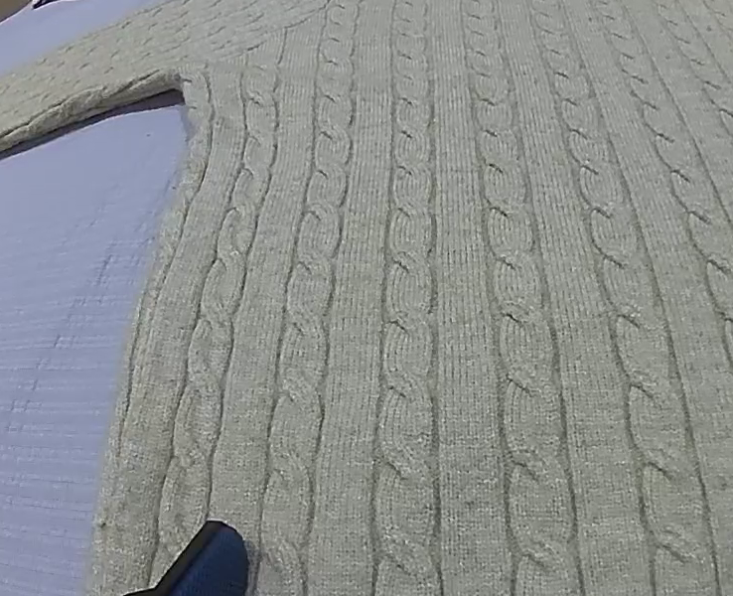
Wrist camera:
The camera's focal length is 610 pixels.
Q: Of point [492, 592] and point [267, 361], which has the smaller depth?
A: point [492, 592]
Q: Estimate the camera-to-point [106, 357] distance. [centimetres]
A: roughly 15.8 cm
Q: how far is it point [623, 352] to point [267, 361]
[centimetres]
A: roughly 7.8 cm
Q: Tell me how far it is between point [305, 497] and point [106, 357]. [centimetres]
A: roughly 7.7 cm
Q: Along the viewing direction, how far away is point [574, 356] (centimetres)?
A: roughly 12.3 cm
